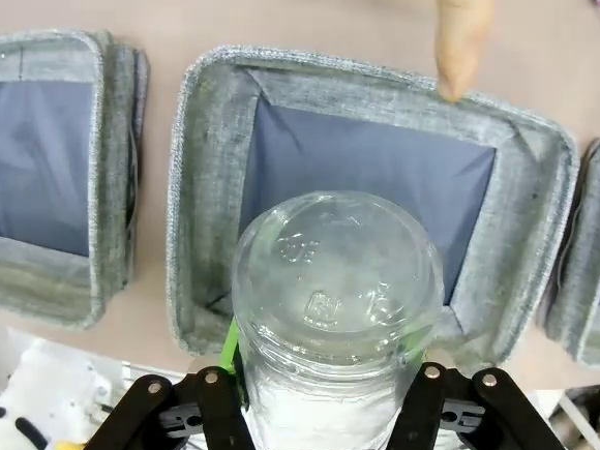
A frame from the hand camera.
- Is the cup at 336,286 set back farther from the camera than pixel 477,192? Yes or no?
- No.
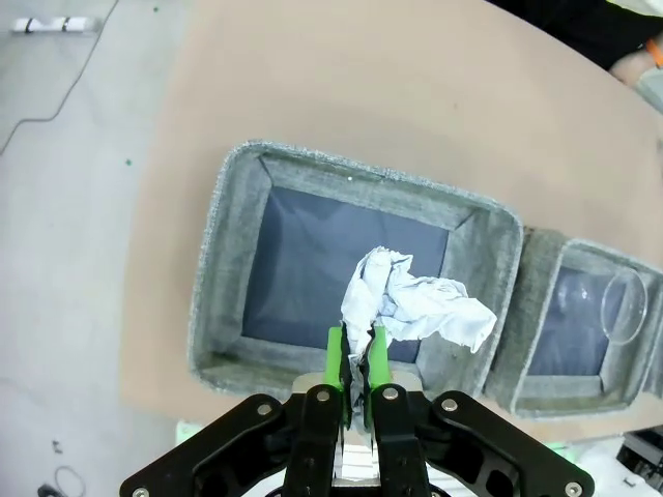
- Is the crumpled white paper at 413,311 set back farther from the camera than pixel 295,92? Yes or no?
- No.
